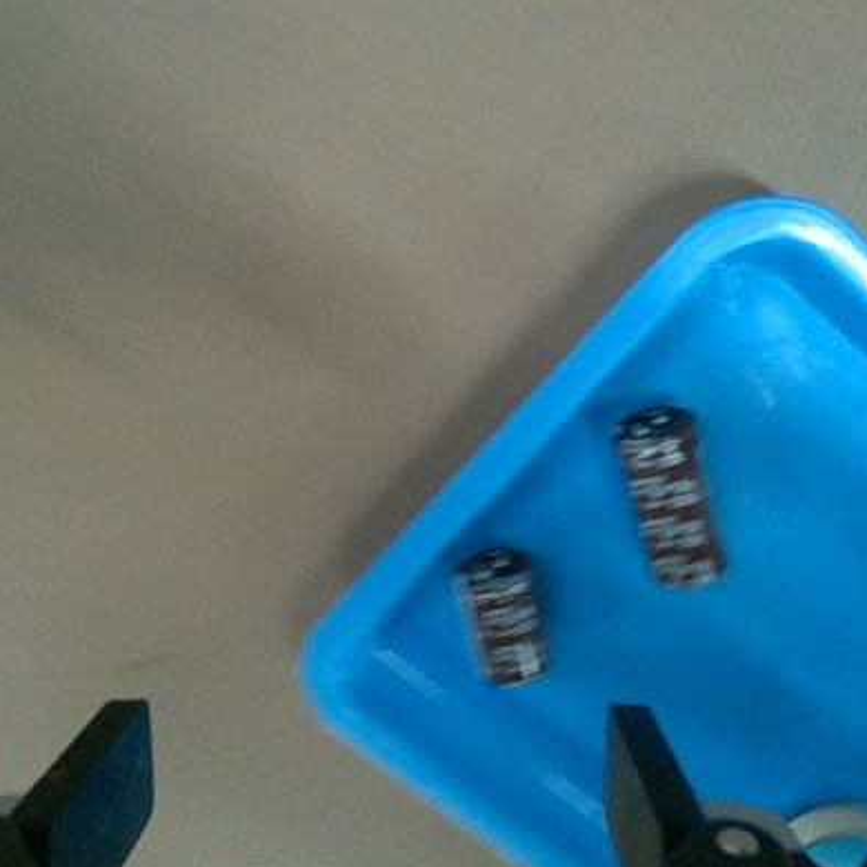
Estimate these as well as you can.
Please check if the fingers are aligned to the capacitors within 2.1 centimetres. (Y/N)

N

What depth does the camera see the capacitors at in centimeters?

about 32 centimetres

